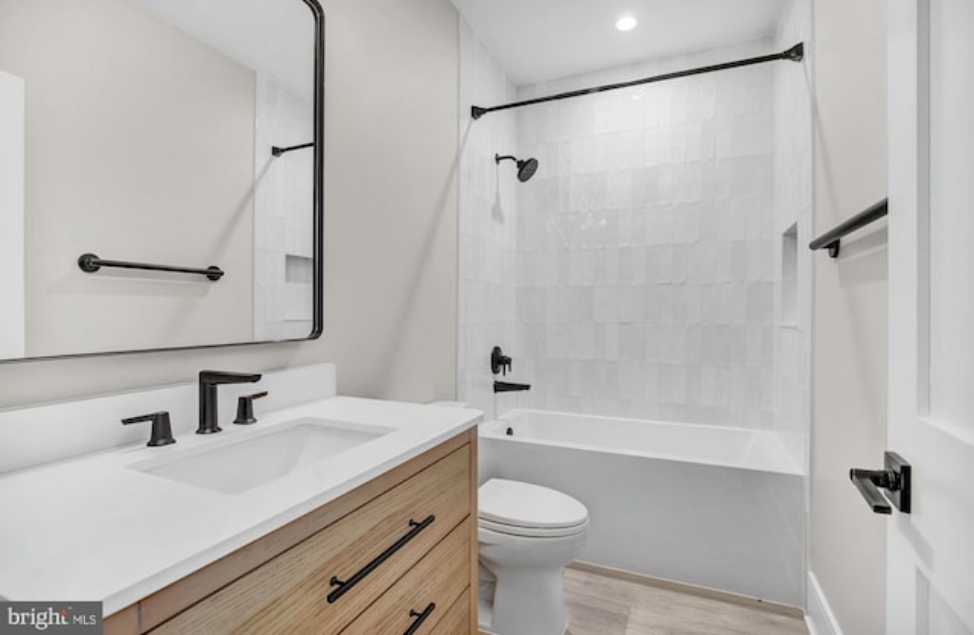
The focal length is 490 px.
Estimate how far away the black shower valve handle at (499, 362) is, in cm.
283.2
